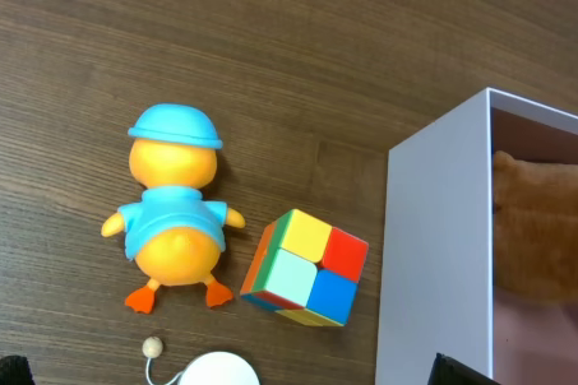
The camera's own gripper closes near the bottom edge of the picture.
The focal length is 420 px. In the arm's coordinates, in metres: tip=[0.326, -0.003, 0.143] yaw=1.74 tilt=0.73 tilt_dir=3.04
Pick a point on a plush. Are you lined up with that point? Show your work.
Plush: at (567, 209)
Where the gripper would land if lowered vertically: (167, 348)
Gap right in the picture ≈ 0.237 m
Gap up in the picture ≈ 0.084 m
Picture right, in the arm's axes = (cos(yaw), sin(yaw)) = (cos(1.74), sin(1.74)) = (-0.168, 0.986)
Picture up, in the arm's axes = (-sin(yaw), cos(yaw)) = (-0.986, -0.168)
Move = gap right × picture right + gap up × picture up = 0.237 × (-0.168, 0.986) + 0.084 × (-0.986, -0.168) = (-0.123, 0.220) m
New position = tip + move = (0.326, -0.003) + (-0.123, 0.220) = (0.203, 0.217) m
Length of the move = √((-0.123)² + 0.220²) = 0.252 m
Lined up (within 0.02 m)? 0.252 ≥ 0.02, so no
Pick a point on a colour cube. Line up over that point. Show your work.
Colour cube: at (303, 276)
Where the gripper would land if lowered vertically: (167, 348)
Gap right in the picture ≈ 0.067 m
Gap up in the picture ≈ 0.039 m
Picture right, in the arm's axes = (cos(yaw), sin(yaw)) = (cos(1.74), sin(1.74)) = (-0.168, 0.986)
Picture up, in the arm's axes = (-sin(yaw), cos(yaw)) = (-0.986, -0.168)
Move = gap right × picture right + gap up × picture up = 0.067 × (-0.168, 0.986) + 0.039 × (-0.986, -0.168) = (-0.050, 0.060) m
New position = tip + move = (0.326, -0.003) + (-0.050, 0.060) = (0.276, 0.057) m
Length of the move = √((-0.050)² + 0.060²) = 0.078 m
Lined up to begin with (within 0.02 m)? 0.078 ≥ 0.02, so no
